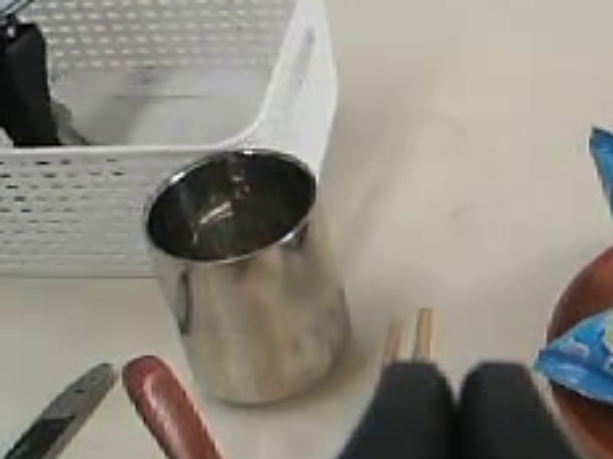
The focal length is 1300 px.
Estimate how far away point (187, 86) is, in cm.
70.3
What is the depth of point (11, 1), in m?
0.534
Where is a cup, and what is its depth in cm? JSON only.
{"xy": [245, 261], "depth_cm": 45.4}
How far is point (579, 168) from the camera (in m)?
0.597
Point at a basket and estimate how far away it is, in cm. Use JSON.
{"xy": [192, 35], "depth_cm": 70.9}
